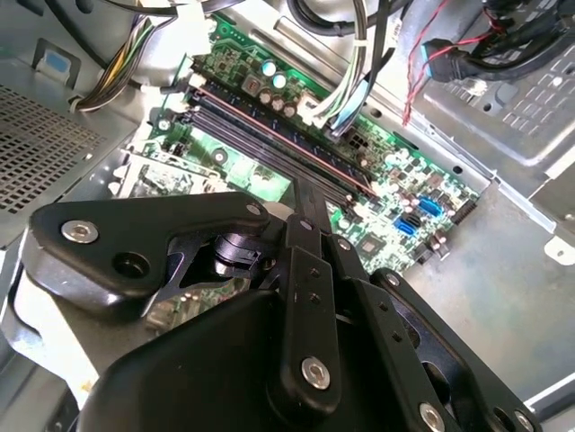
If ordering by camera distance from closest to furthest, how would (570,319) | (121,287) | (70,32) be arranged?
(121,287) < (570,319) < (70,32)

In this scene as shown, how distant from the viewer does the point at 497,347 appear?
0.223 m

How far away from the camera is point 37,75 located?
9.08 inches

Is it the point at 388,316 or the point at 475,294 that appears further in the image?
the point at 475,294

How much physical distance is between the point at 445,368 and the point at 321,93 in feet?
0.635

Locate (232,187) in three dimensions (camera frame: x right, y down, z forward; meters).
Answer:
(-0.042, -0.021, 0.274)

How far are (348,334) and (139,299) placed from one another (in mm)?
49

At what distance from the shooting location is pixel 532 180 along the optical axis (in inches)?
5.46

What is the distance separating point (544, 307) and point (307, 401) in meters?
0.215

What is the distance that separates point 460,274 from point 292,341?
24.9cm

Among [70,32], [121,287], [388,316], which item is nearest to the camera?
[121,287]

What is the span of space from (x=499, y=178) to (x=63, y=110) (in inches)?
9.65

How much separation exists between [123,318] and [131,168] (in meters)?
0.193

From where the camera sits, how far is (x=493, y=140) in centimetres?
16.7

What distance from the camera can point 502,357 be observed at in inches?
8.55

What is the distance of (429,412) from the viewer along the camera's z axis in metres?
0.064

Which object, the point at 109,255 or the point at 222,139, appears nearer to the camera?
the point at 109,255

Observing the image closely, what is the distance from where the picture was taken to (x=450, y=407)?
0.088 metres

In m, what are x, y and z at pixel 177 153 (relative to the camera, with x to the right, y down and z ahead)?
(-0.078, -0.044, 0.253)

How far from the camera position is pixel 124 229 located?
77 millimetres

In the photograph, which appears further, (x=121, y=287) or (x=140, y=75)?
(x=140, y=75)

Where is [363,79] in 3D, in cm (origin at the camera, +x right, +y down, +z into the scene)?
(4.5, -7.9, 20.7)

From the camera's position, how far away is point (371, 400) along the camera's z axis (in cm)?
7.0
